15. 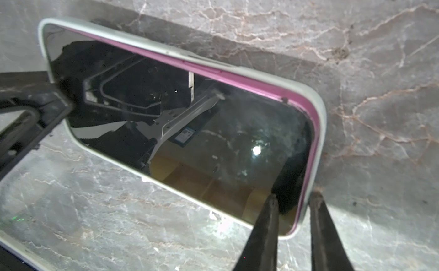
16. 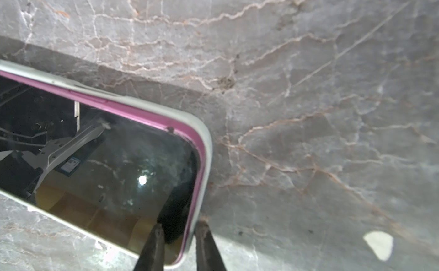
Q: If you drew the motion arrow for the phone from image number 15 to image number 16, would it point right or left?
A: left
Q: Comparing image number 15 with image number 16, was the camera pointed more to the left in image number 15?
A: yes
